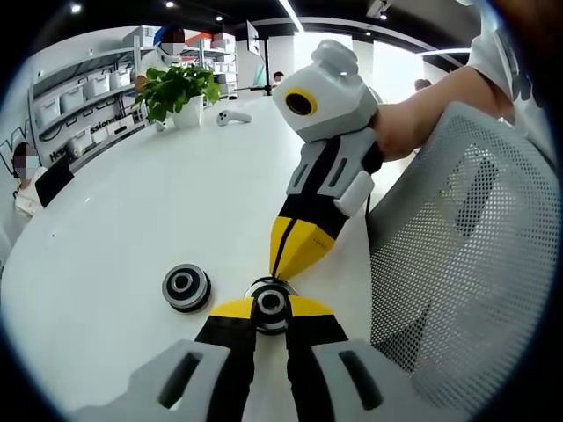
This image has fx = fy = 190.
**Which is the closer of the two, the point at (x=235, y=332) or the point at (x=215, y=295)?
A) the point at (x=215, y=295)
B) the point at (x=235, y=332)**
B

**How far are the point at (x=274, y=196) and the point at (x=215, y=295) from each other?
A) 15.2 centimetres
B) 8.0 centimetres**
A

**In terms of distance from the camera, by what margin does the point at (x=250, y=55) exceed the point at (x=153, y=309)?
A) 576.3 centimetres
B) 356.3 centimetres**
B

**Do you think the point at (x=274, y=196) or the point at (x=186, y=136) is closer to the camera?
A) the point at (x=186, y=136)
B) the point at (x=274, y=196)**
B

